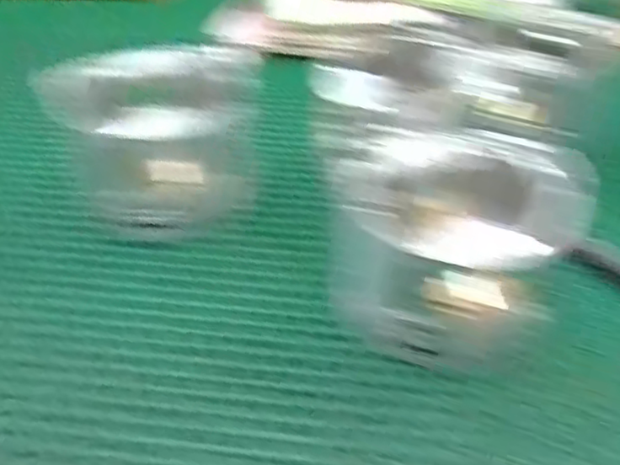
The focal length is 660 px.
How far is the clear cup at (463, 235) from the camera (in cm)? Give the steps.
Endpoints: (332, 218), (592, 218)
Real size: about 14.7 cm
Size in the image = 592 - 332 = 260 px
Distance from the camera = focal length * real size / size in the image = 660 * 14.7 / 260 = 37.3 cm
